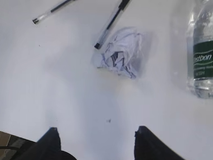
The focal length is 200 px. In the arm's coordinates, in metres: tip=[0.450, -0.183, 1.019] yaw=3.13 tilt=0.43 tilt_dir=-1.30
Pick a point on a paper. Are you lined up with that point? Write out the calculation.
Paper: at (122, 53)
Where the gripper would land: (110, 103)
Error right in the picture ≈ 0.019 m
Error up in the picture ≈ 0.080 m
Picture right, in the arm's axes = (cos(yaw), sin(yaw)) = (cos(3.13), sin(3.13)) = (-1.000, 0.012)
Picture up, in the arm's axes = (-sin(yaw), cos(yaw)) = (-0.012, -1.000)
Move = error right × picture right + error up × picture up = 0.019 × (-1.000, 0.012) + 0.080 × (-0.012, -1.000) = (-0.020, -0.080) m
Target = tip + move = (0.450, -0.183) + (-0.020, -0.080) = (0.430, -0.263) m
Distance to move = √((-0.020)² + (-0.080)²) = 0.082 m
Lined up (within 0.02 m)? 0.082 ≥ 0.02, so no
